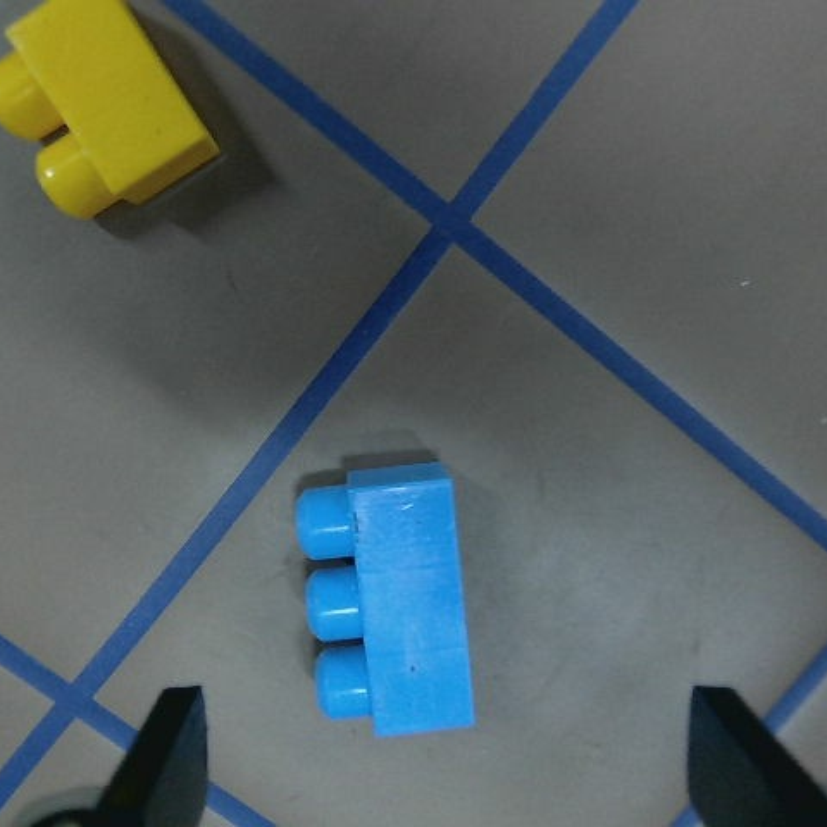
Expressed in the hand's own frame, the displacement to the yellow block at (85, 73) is 11.1 cm to the left, 15.5 cm up and 11.2 cm forward.
